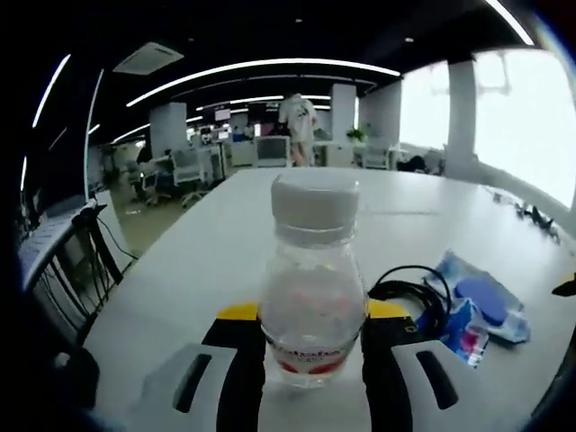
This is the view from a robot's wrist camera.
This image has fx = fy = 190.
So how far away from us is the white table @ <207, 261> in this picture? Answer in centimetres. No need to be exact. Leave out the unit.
29
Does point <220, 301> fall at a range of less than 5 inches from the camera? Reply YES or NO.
NO
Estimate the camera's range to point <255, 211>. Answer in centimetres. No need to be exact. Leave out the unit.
48
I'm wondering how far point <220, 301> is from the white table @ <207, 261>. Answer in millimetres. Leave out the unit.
100
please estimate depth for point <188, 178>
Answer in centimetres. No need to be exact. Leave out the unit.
231
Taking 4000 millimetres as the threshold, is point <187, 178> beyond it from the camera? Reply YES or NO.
NO
